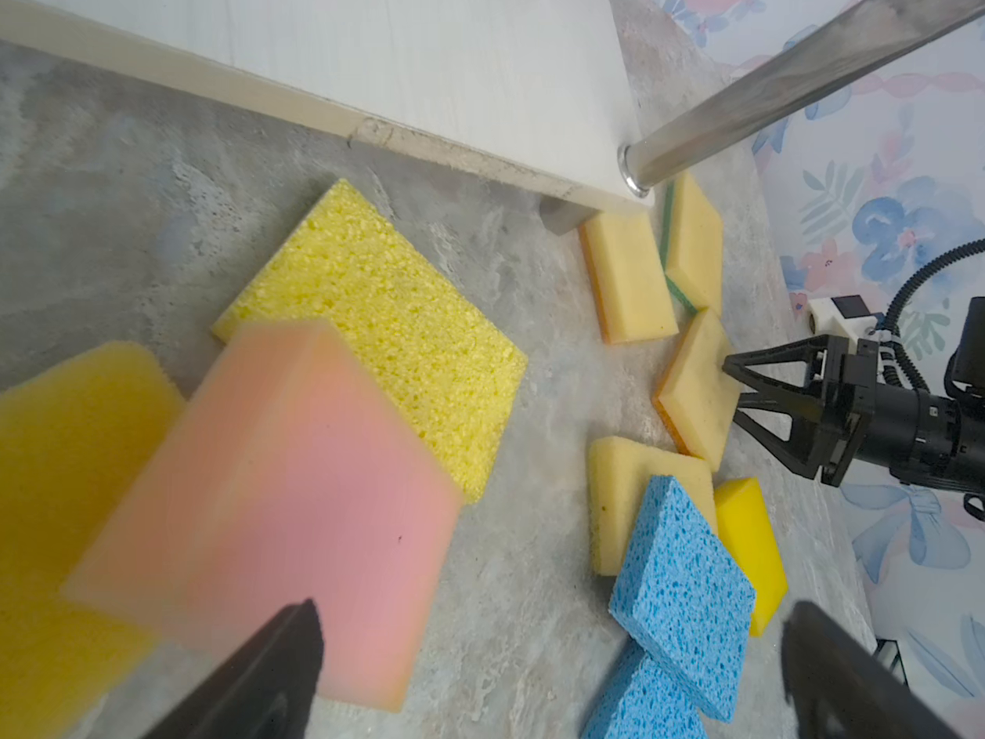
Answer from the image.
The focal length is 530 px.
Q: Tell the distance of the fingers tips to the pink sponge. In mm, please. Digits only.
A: 73
